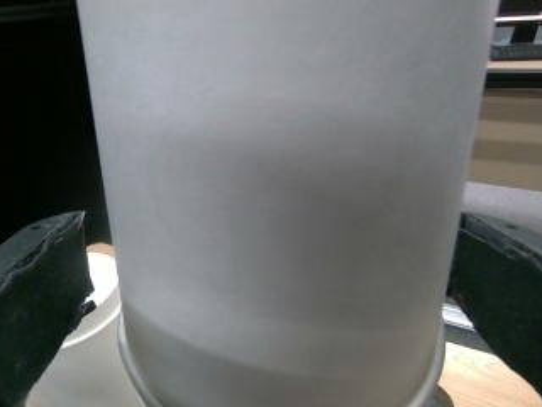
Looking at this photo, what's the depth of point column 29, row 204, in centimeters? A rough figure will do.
116 centimeters
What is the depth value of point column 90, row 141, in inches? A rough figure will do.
52 inches
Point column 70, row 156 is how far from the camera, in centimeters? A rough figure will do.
126 centimeters
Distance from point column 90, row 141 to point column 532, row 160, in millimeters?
1564 millimeters
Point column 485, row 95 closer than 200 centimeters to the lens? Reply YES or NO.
YES
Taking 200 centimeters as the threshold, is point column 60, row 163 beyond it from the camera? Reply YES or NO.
NO
